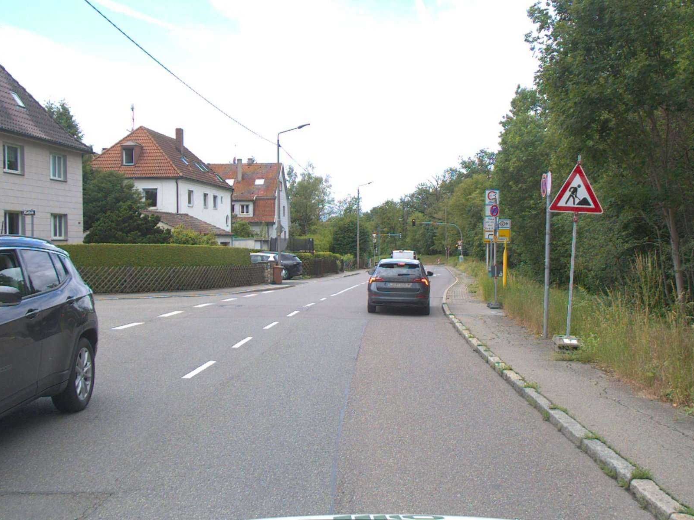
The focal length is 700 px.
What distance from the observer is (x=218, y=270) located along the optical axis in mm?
30784

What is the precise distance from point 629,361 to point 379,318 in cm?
928

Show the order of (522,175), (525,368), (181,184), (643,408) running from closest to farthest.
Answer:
1. (643,408)
2. (525,368)
3. (522,175)
4. (181,184)

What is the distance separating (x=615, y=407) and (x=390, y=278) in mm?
11374

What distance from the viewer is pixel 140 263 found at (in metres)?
27.3

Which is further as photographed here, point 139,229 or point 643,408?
point 139,229

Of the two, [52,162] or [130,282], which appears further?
[52,162]

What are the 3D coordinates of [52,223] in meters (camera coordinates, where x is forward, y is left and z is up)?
(34.13, 14.31, 1.68)

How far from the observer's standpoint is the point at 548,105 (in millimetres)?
17951

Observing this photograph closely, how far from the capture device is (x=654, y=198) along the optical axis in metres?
16.7

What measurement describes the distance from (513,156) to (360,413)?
38.3 metres

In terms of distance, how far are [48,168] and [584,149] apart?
85.2ft

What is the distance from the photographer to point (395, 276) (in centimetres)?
1820

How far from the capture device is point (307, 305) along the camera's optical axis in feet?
69.5

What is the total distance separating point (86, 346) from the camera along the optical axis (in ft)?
22.4

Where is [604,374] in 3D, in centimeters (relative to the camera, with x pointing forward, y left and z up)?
(898, -331, -140)

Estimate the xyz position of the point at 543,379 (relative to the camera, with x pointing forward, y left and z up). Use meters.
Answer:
(8.51, -2.39, -1.39)

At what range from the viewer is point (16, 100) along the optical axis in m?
33.5

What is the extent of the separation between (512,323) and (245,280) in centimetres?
1890

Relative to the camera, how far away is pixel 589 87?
16107 mm

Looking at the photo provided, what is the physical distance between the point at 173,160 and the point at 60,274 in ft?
160

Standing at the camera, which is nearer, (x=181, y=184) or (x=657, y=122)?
(x=657, y=122)

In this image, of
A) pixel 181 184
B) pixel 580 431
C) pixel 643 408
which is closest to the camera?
pixel 580 431
